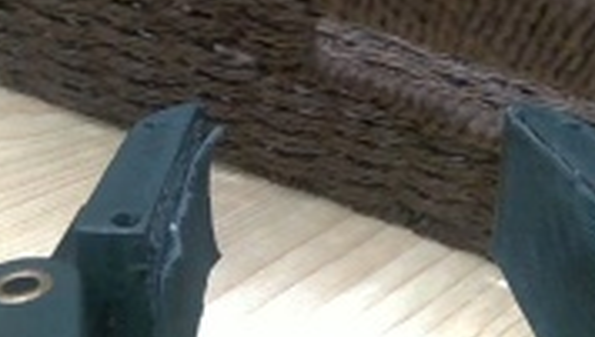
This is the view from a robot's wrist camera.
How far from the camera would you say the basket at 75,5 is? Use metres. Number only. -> 0.220
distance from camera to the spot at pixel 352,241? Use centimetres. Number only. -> 24.8
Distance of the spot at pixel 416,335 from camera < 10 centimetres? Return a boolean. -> False
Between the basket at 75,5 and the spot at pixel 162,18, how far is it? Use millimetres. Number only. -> 31
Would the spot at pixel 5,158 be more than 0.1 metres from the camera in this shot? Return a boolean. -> True
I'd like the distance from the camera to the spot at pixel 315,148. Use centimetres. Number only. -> 23.3
